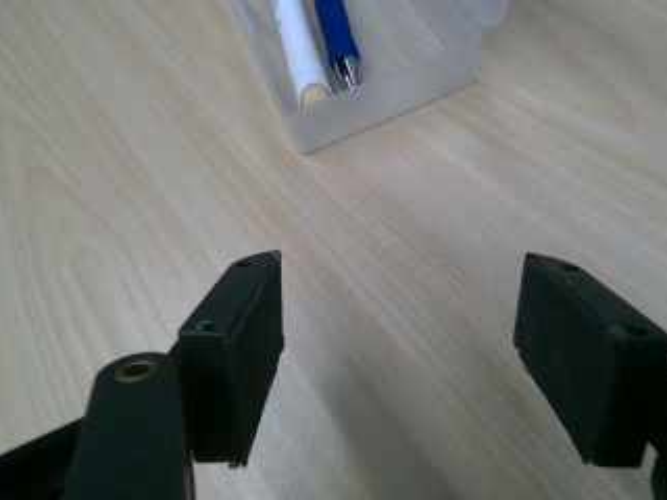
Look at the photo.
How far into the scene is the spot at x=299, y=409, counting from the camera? approx. 12.2 cm
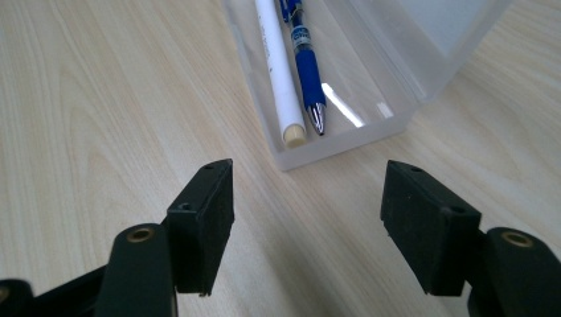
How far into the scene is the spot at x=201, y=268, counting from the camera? approx. 7.0 cm
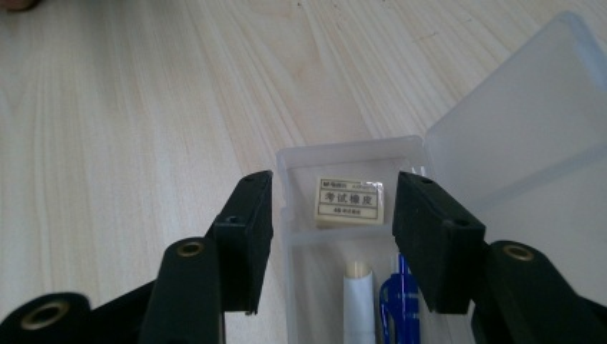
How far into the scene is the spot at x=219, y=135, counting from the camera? approx. 18.0 cm
